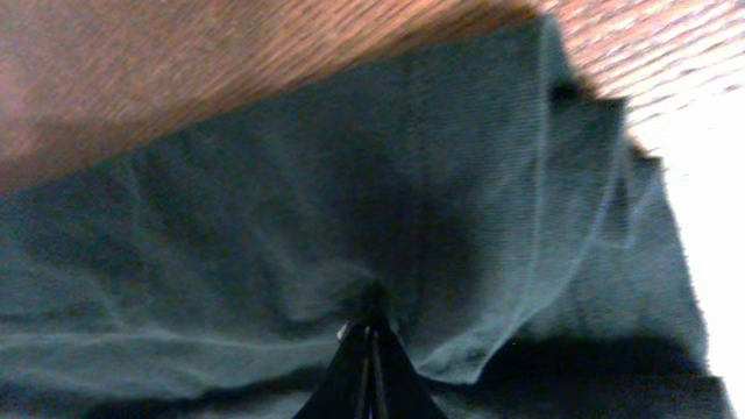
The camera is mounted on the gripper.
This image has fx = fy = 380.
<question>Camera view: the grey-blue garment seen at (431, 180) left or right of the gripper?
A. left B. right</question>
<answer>B. right</answer>
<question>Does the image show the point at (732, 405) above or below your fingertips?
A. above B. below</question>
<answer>B. below</answer>
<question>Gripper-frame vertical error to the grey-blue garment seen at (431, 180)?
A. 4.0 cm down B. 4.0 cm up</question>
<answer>B. 4.0 cm up</answer>
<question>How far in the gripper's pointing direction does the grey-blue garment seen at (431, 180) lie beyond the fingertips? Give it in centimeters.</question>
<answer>1.1 cm</answer>
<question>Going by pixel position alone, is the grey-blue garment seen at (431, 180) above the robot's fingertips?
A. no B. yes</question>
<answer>B. yes</answer>
